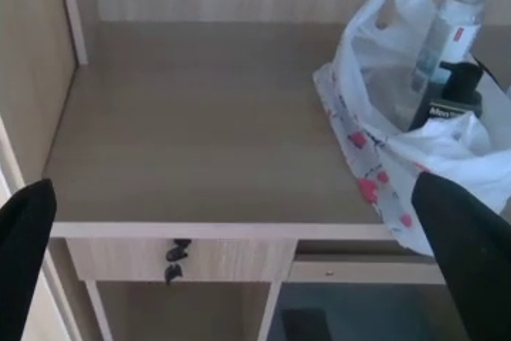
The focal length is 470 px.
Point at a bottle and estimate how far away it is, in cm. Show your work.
Location: (446, 47)
Edges: (432, 25), (472, 44)
Apparent size = sqrt((472 - 432)**2 + (44 - 25)**2) = 44 px
Actual size ~ 5.0 cm
Depth = focal length * actual size / apparent size = 470 * 5.0 / 44 = 53.4 cm
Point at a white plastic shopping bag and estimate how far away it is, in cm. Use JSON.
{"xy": [470, 148], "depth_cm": 46.3}
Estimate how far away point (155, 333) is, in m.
1.011
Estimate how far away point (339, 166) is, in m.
0.573
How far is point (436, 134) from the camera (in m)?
0.447
